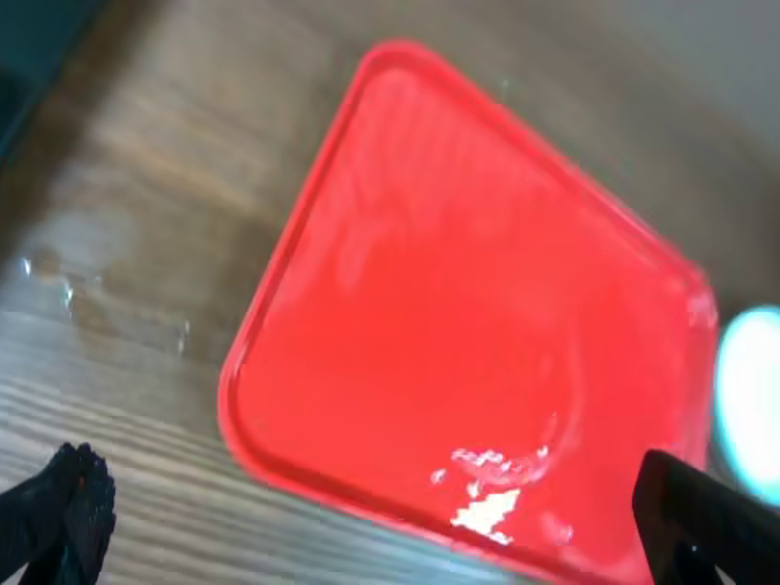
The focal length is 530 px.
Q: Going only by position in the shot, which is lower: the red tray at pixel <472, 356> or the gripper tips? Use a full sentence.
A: In the shot, the gripper tips appear lower than the red tray at pixel <472, 356>.
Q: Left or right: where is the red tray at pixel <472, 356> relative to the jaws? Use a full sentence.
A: For alignment with the red tray at pixel <472, 356>, the direction of travel is right.
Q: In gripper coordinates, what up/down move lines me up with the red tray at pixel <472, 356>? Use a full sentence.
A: The up/down offset of the red tray at pixel <472, 356> from the tool axis, in the gripper's own frame, is 12.4 centimeters down.
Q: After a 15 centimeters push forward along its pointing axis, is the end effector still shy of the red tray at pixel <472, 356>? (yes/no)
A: Yes
